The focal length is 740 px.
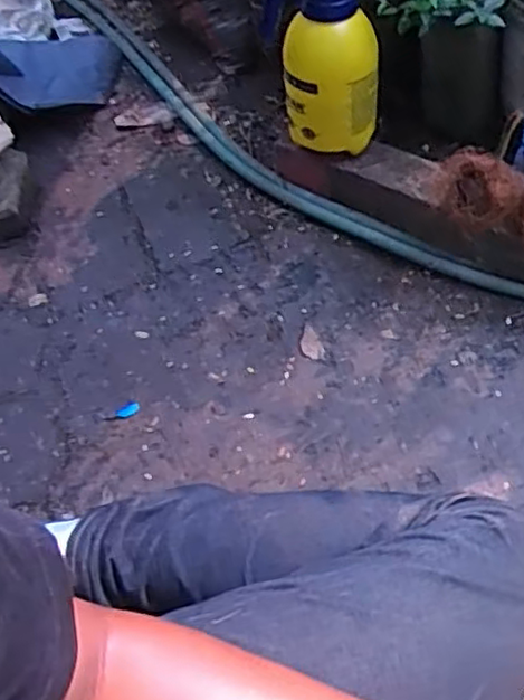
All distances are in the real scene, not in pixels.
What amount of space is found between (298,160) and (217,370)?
373 mm

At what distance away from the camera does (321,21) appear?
98.7 cm

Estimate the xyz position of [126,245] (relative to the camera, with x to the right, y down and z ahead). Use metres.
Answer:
(-0.222, -0.173, 1.227)

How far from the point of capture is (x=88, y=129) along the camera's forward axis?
1427 mm

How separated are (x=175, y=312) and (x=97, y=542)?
1.655 feet

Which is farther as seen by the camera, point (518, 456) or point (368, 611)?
point (518, 456)

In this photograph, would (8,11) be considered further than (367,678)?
Yes

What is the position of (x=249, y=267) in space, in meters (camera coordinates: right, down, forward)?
(-0.019, -0.129, 1.154)

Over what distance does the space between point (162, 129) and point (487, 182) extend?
701 millimetres

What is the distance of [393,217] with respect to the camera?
111.8cm

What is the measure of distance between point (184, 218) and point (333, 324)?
34.4 centimetres

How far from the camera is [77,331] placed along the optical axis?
1141 millimetres

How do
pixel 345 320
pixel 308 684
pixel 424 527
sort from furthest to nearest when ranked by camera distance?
pixel 345 320 > pixel 424 527 > pixel 308 684

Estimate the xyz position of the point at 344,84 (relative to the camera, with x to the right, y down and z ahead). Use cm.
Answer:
(11.4, -36.5, 99.7)

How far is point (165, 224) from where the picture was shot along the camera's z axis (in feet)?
4.086

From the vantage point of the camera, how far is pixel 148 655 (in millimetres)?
443

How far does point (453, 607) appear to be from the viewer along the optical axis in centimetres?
54.4

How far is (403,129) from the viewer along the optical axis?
4.292ft

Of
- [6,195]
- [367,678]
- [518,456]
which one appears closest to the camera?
[367,678]

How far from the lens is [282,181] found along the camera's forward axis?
3.987 feet

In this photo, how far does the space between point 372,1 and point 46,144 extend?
0.717 metres

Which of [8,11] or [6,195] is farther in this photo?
[8,11]

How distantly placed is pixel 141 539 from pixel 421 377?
1.589 ft
